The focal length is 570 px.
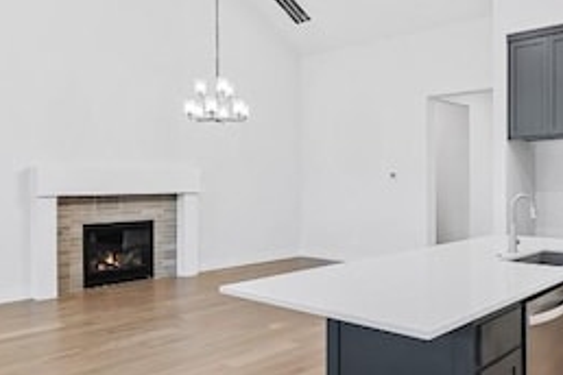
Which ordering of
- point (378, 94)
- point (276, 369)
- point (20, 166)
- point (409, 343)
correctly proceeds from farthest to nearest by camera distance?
point (378, 94)
point (20, 166)
point (276, 369)
point (409, 343)

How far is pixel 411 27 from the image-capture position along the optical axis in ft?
24.6

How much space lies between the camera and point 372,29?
7.82 metres

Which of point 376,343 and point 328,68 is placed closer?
point 376,343

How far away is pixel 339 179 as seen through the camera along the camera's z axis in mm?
8623

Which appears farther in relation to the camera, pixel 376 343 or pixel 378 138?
pixel 378 138

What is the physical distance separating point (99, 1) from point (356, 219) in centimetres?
425

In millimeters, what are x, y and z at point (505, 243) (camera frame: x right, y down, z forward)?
(1449, 356, 3404)

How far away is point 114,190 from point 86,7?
210cm

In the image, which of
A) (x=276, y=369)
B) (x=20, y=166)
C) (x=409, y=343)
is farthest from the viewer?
(x=20, y=166)

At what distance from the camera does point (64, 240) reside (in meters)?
7.11

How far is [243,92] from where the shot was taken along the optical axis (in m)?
8.47

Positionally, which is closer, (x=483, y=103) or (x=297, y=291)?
(x=297, y=291)

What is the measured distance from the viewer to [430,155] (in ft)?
24.3

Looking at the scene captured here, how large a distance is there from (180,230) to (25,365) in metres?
3.53

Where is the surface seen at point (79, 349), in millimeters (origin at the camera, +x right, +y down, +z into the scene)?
(-1423, 1226, 4774)

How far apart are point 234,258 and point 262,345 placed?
156 inches

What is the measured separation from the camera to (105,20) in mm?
7266

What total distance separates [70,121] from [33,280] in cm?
176

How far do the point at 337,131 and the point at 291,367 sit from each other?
17.1 feet

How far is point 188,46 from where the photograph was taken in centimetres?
792

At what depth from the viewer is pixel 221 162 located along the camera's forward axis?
8.31 meters

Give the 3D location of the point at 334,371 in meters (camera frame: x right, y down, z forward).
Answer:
(0.25, 0.78, 2.42)
